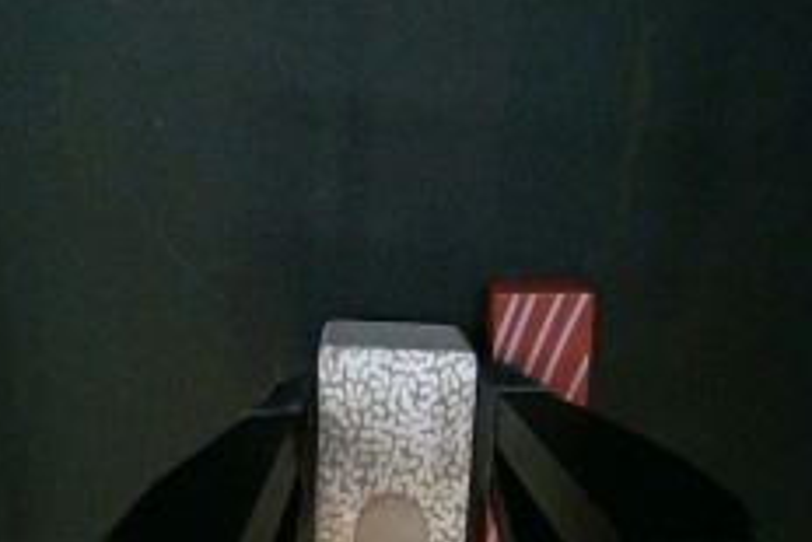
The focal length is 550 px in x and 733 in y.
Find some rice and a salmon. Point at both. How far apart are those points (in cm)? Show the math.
Rice: at (404, 540), depth: about 13.0 cm
Salmon: at (551, 344), depth: about 13.2 cm
Offset across the image: about 5.0 cm
Depth offset = 13.2 - 13.0 = 0.2 cm
Distance = sqrt(offset across the image^2 + depth offset^2) = sqrt(5.0^2 + 0.2^2) = 5.0 cm
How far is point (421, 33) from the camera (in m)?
0.131
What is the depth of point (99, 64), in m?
0.142
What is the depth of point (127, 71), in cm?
14.1
